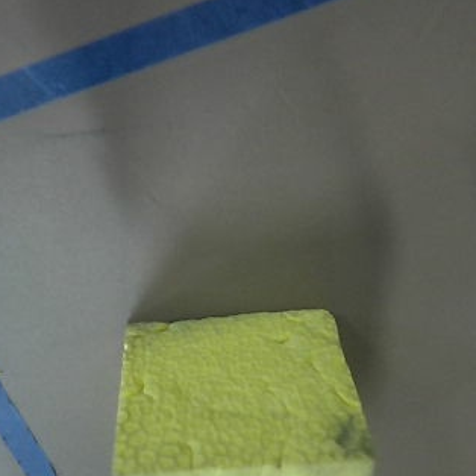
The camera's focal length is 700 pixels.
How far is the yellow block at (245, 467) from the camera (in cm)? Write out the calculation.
Physical size ≈ 5.6 cm
Endpoints: (114, 467), (372, 467)
Size in pixels = 372 - 114 = 258 px
Depth = focal length · physical size / size in pixels = 700 · 5.6 / 258 = 15.2 cm
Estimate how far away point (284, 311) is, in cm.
20.1
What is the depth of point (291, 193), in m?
0.182
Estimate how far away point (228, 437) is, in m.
0.159
